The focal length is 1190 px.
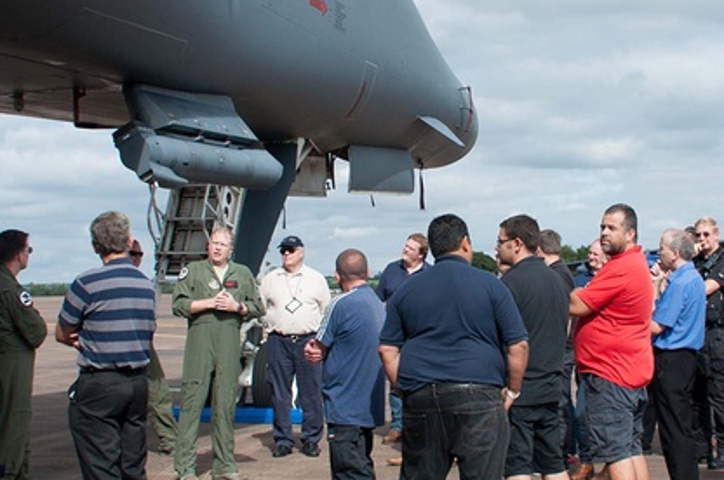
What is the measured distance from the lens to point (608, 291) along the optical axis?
5.89 metres

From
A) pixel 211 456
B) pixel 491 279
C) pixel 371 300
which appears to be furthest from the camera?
pixel 211 456

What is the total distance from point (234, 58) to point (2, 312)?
1950 mm

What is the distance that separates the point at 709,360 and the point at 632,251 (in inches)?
102

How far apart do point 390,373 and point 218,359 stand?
2878 millimetres

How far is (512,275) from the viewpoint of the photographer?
595cm

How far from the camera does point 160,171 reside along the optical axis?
6.70 metres

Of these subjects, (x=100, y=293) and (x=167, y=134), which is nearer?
(x=100, y=293)

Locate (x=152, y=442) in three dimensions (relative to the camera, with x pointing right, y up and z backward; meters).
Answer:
(-1.72, -1.67, -10.06)

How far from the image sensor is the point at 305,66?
7696 millimetres

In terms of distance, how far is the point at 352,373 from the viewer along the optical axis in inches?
224

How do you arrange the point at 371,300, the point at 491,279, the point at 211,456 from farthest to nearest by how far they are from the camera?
the point at 211,456 > the point at 371,300 > the point at 491,279

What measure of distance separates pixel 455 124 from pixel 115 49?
471 centimetres

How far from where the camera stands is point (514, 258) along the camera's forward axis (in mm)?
6135

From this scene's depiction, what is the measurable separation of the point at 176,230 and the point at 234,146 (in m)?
2.35

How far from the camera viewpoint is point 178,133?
6850 mm

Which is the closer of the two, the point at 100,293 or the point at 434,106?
the point at 100,293

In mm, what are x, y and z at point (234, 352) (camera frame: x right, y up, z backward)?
(-854, -759, -8192)

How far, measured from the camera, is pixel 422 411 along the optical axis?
17.4 ft

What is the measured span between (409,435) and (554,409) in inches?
29.7

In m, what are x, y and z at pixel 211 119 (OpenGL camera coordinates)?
(-0.87, 0.71, -7.10)

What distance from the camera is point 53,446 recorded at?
1014cm

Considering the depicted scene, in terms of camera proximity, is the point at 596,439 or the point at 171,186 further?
the point at 171,186
